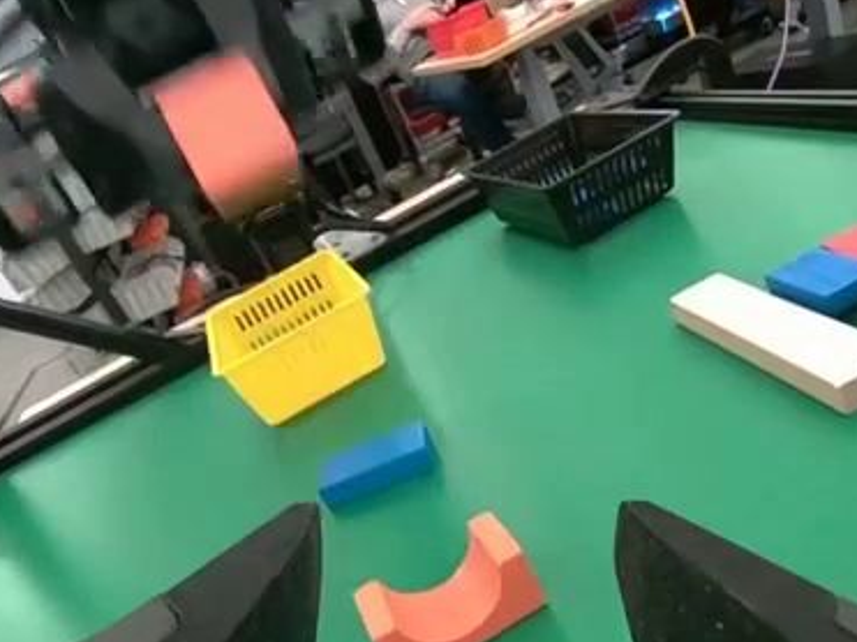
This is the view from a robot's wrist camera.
| the small blue block @ [373, 460] depth estimate | 39 centimetres |
| side offset the small blue block @ [373, 460] | 2 centimetres left |
